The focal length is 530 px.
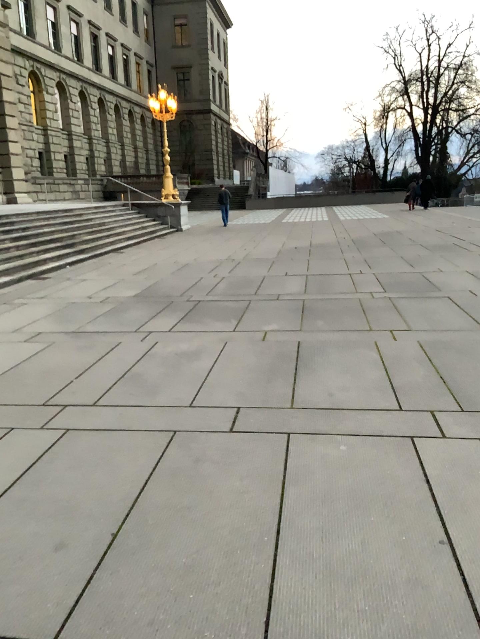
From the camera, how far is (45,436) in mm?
3494

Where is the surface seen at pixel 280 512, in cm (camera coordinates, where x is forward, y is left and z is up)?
(256, -20, -96)

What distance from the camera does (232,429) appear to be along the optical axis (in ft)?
11.5

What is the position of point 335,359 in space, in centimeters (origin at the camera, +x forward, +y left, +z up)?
(479, -86, -42)

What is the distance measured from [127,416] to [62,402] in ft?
2.13

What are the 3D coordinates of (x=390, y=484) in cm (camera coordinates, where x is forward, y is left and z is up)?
(276, -78, -89)

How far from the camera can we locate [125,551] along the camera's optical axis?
2.33 m

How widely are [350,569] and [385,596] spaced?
0.60 feet

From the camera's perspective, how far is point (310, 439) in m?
3.30

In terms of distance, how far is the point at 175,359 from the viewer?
16.4 feet

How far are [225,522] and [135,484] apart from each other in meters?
0.62

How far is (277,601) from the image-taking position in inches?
79.4

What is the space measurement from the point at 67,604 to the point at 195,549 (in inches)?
21.6

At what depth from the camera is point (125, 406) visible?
3928mm

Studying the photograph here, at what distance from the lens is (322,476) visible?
9.39 ft

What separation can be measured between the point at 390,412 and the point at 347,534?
140 cm

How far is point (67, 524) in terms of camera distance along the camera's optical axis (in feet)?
8.36
